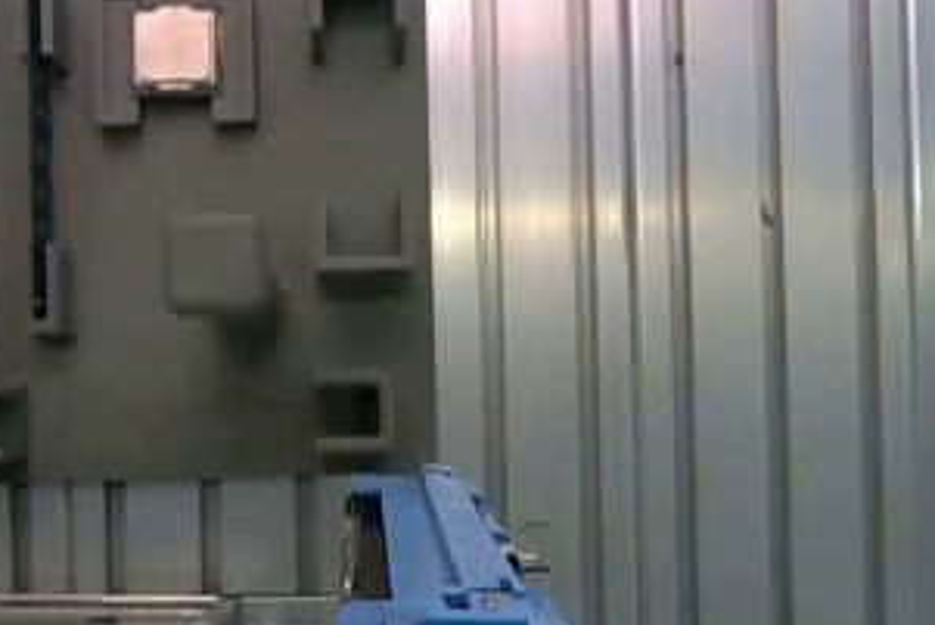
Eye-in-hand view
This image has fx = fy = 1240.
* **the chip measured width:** 3 cm
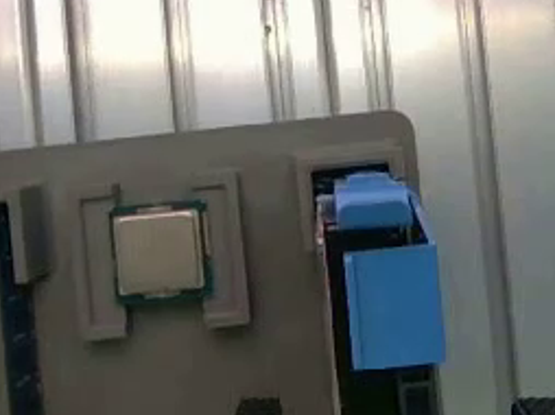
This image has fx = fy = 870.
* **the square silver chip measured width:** 3 cm
